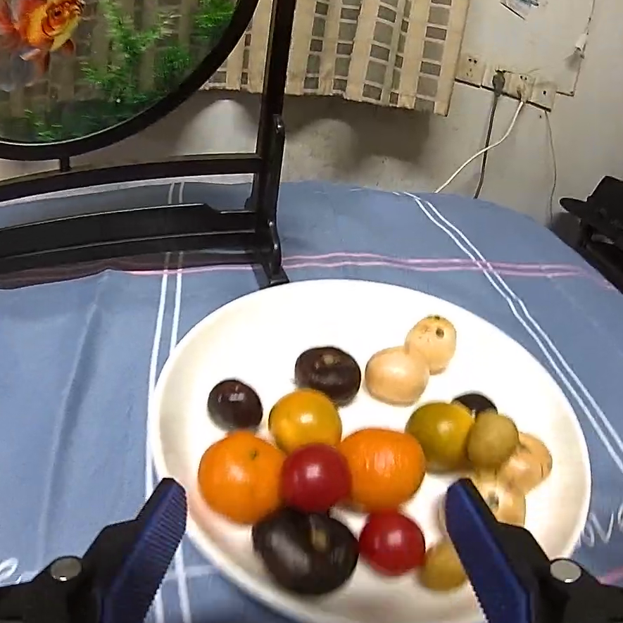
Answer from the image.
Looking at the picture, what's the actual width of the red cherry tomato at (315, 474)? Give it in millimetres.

It measures about 29 mm.

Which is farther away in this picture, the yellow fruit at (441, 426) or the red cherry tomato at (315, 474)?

It would be the yellow fruit.

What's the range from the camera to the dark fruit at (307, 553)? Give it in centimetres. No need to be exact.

Roughly 16 cm.

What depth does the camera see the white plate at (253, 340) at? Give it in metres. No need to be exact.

The depth is 0.28 m.

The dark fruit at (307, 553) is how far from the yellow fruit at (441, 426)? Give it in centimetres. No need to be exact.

It's about 10 cm.

